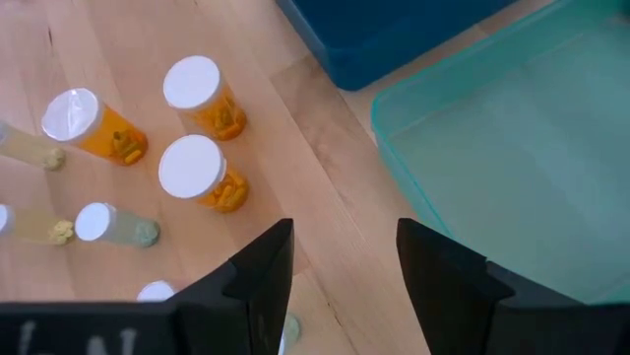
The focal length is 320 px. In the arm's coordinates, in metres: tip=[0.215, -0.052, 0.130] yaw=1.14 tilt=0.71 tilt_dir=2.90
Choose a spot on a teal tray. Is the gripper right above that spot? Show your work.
Teal tray: at (502, 128)
Spot straight below the gripper: (358, 263)
Offset right in the picture ≈ 0.117 m
Offset up in the picture ≈ 0.101 m
Picture right, in the arm's axes = (cos(yaw), sin(yaw)) = (cos(1.14), sin(1.14)) = (0.418, 0.909)
Picture up, in the arm's axes = (-sin(yaw), cos(yaw)) = (-0.909, 0.418)
Move = offset right × picture right + offset up × picture up = 0.117 × (0.418, 0.909) + 0.101 × (-0.909, 0.418) = (-0.043, 0.149) m
New position = tip + move = (0.215, -0.052) + (-0.043, 0.149) = (0.172, 0.097) m
Length of the move = √((-0.043)² + 0.149²) = 0.155 m
Lined up (within 0.02 m)? 0.155 ≥ 0.02, so no
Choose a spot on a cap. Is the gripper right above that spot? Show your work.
Cap: at (193, 166)
Spot straight below the gripper: (358, 263)
Offset right in the picture ≈ -0.099 m
Offset up in the picture ≈ 0.056 m
Picture right, in the arm's axes = (cos(yaw), sin(yaw)) = (cos(1.14), sin(1.14)) = (0.418, 0.909)
Picture up, in the arm's axes = (-sin(yaw), cos(yaw)) = (-0.909, 0.418)
Move = offset right × picture right + offset up × picture up = -0.099 × (0.418, 0.909) + 0.056 × (-0.909, 0.418) = (-0.092, -0.067) m
New position = tip + move = (0.215, -0.052) + (-0.092, -0.067) = (0.123, -0.119) m
Length of the move = √((-0.092)² + (-0.067)²) = 0.114 m
Lined up (within 0.02 m)? 0.114 ≥ 0.02, so no
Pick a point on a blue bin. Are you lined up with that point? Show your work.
Blue bin: at (368, 52)
Spot straight below the gripper: (358, 263)
Offset right in the picture ≈ 0.015 m
Offset up in the picture ≈ 0.144 m
Picture right, in the arm's axes = (cos(yaw), sin(yaw)) = (cos(1.14), sin(1.14)) = (0.418, 0.909)
Picture up, in the arm's axes = (-sin(yaw), cos(yaw)) = (-0.909, 0.418)
Move = offset right × picture right + offset up × picture up = 0.015 × (0.418, 0.909) + 0.144 × (-0.909, 0.418) = (-0.125, 0.074) m
New position = tip + move = (0.215, -0.052) + (-0.125, 0.074) = (0.090, 0.022) m
Length of the move = √((-0.125)² + 0.074²) = 0.145 m
Lined up (within 0.02 m)? 0.145 ≥ 0.02, so no
